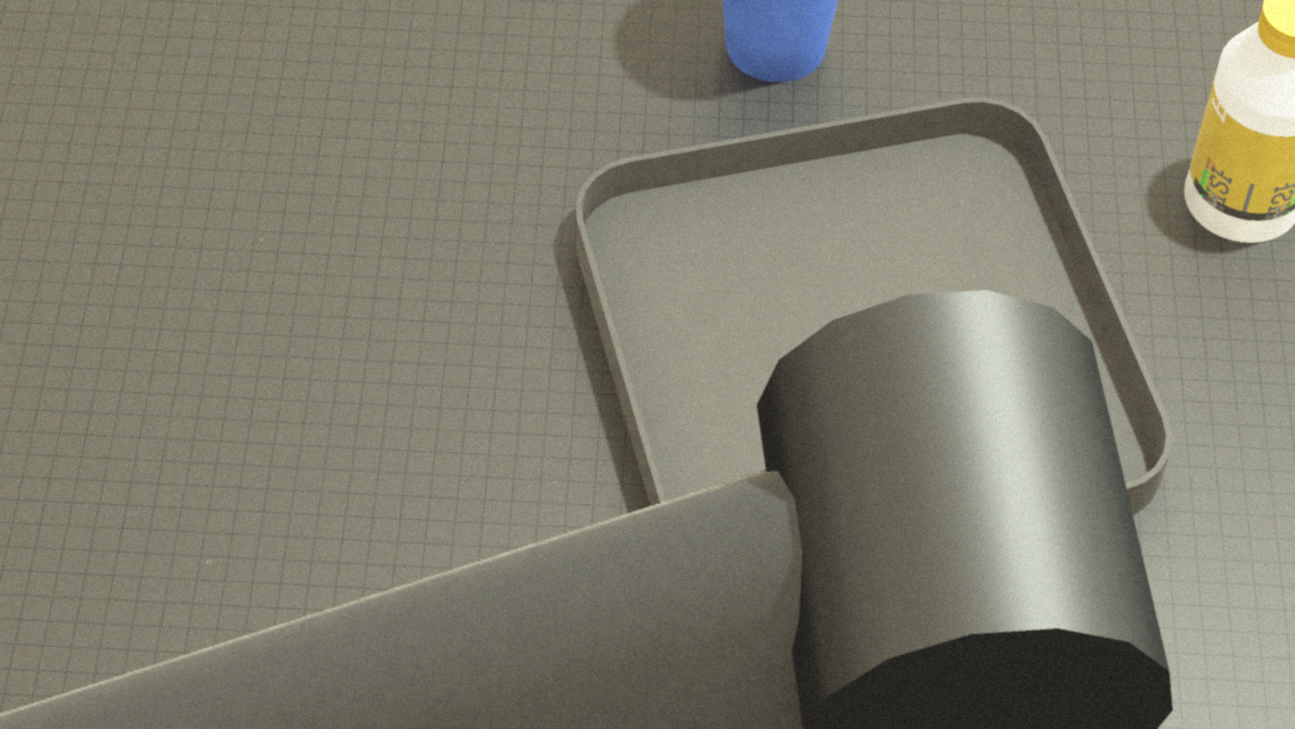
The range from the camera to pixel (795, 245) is 119.9 centimetres.
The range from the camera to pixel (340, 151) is 123.0 centimetres.
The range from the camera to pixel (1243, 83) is 114.3 centimetres.
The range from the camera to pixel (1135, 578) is 42.0 centimetres.
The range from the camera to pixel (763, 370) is 115.9 centimetres.
